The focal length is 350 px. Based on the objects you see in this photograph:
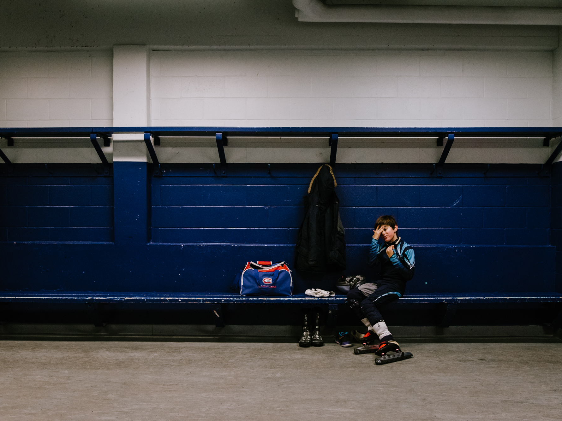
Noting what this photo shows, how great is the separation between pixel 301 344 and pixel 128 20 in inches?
147

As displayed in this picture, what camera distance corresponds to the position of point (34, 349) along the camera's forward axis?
3.11 m

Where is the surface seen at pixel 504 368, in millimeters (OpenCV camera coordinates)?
(1780, 1265, 2864)

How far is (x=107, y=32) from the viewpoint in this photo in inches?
143

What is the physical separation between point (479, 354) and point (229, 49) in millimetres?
3833

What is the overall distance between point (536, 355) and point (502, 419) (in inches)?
54.9

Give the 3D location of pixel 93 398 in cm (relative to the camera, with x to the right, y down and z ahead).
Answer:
(-124, 125, 227)

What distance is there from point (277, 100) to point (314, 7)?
0.93 meters

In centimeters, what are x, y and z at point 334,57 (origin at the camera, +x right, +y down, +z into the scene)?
(57, -164, 376)

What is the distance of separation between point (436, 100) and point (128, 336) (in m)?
4.05

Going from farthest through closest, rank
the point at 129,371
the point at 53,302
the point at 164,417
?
the point at 53,302, the point at 129,371, the point at 164,417

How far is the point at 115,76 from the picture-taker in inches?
142

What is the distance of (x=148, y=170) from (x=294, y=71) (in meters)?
1.88

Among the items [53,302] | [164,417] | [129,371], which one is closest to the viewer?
[164,417]

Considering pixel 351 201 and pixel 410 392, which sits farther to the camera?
pixel 351 201

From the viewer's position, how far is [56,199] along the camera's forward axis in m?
3.67

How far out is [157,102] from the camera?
371 cm

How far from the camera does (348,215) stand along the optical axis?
371 cm

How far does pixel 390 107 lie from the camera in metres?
3.77

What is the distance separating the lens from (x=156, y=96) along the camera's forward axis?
3.71m

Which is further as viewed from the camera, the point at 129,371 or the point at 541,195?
the point at 541,195

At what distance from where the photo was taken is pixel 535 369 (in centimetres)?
287
